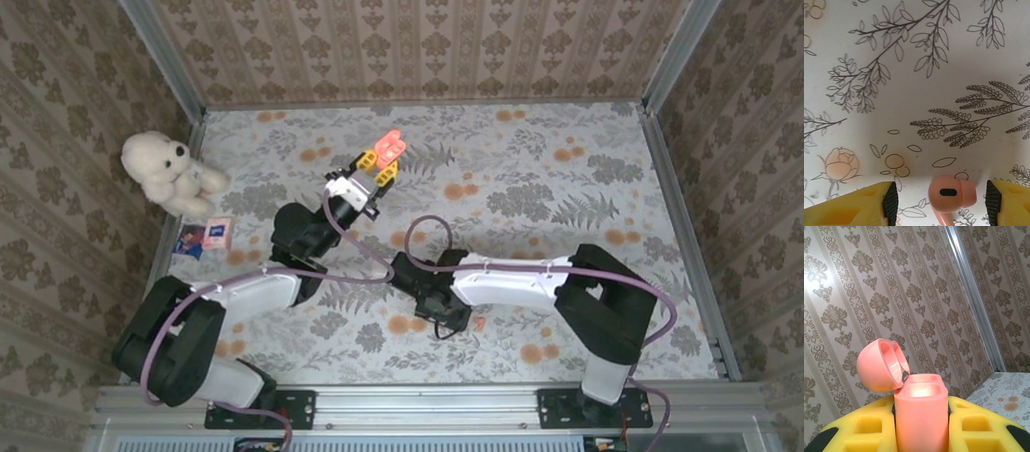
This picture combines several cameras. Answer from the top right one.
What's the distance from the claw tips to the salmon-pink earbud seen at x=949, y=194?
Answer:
~0.004 metres.
